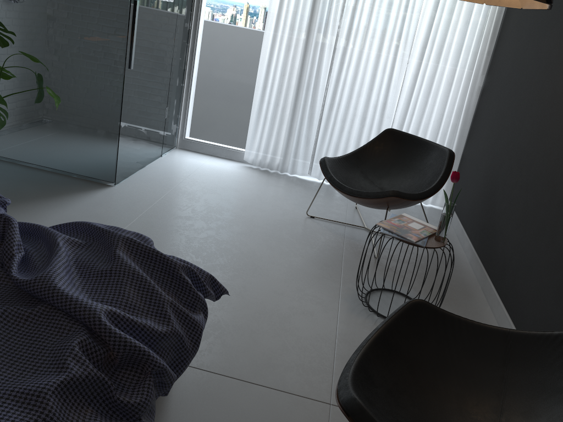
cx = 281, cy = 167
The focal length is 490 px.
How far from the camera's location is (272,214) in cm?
346

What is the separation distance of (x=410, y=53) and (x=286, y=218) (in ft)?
5.67

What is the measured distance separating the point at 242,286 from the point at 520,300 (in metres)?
1.38

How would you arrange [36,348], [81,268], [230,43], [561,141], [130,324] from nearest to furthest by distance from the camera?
1. [36,348]
2. [130,324]
3. [81,268]
4. [561,141]
5. [230,43]

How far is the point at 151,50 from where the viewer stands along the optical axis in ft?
11.6

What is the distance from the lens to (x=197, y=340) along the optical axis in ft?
4.44

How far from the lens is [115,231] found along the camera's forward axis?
4.95ft

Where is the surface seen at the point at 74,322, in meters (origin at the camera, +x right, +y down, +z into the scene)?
(-0.48, 0.36, 1.12)

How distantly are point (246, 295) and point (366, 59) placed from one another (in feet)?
7.84

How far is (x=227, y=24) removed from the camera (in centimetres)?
425

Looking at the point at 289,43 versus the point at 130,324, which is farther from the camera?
the point at 289,43

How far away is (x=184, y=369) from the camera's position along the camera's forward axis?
1317 mm

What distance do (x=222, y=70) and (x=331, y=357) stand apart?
294 centimetres

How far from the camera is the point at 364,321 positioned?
2.38m

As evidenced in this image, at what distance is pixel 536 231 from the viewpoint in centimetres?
240

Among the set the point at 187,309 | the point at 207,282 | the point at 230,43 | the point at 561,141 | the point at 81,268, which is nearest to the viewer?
the point at 81,268

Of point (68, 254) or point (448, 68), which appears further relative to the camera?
point (448, 68)

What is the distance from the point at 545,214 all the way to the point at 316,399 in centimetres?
141

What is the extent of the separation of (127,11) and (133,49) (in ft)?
0.83

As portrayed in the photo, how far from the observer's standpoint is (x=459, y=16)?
3821 millimetres

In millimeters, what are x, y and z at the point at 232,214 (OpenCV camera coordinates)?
(-335, 319, 3341)

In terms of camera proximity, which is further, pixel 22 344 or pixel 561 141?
pixel 561 141

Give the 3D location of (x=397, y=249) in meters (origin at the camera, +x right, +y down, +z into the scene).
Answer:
(0.78, 0.55, 3.27)
